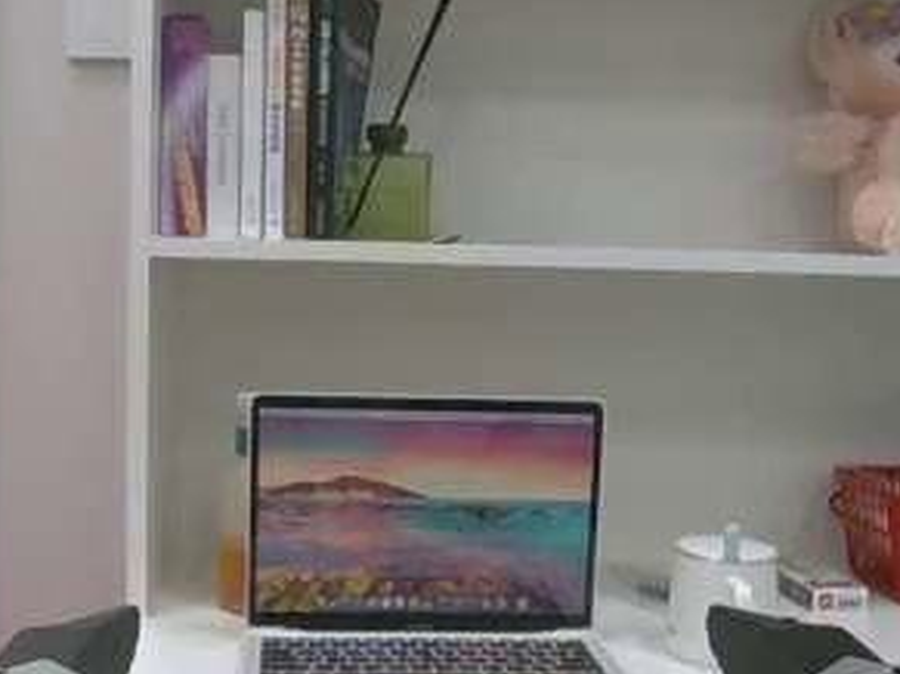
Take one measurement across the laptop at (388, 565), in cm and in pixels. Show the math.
Physical span ≈ 29.5 cm
Opposite edges: (252, 565), (595, 565)
Span in the image = 595 − 252 = 343 px
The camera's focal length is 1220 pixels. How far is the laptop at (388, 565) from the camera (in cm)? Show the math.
Depth = focal length × physical span ÷ span in the image = 1220 × 29.5 ÷ 343 = 104.9 cm
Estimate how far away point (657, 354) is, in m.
1.34
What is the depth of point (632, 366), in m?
1.34
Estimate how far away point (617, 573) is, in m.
1.24
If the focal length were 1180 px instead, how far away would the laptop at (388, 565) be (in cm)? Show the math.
Depth = focal length × physical span ÷ span in the image = 1180 × 29.5 ÷ 343 = 101.5 cm
